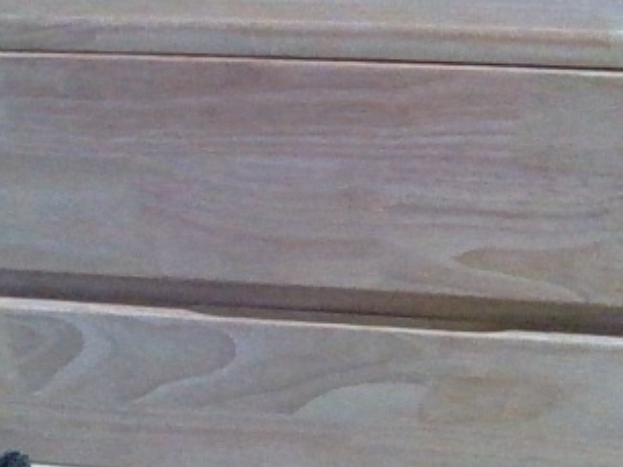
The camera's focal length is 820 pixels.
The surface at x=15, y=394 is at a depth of 54 cm.
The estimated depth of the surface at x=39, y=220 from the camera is 47 cm.
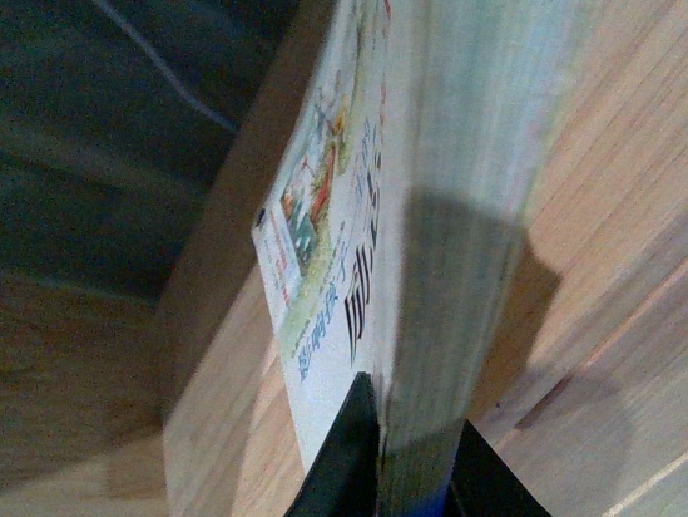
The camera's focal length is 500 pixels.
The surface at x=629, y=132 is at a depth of 13 cm.
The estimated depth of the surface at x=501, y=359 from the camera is 14 cm.
